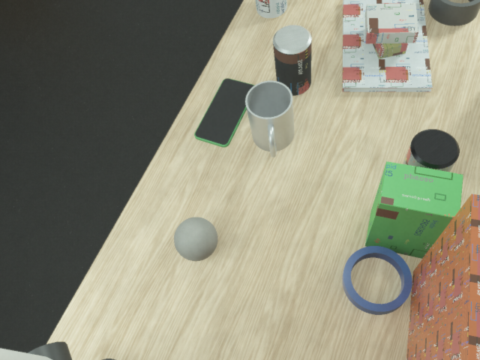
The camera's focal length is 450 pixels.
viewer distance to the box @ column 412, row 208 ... 55.2 centimeters.
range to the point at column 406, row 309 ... 65.7 centimeters.
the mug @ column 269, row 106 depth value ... 81.1 centimeters.
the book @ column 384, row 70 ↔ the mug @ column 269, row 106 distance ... 23.2 centimeters.
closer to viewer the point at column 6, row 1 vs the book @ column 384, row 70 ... The book @ column 384, row 70.
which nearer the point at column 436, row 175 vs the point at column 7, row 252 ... The point at column 436, row 175.
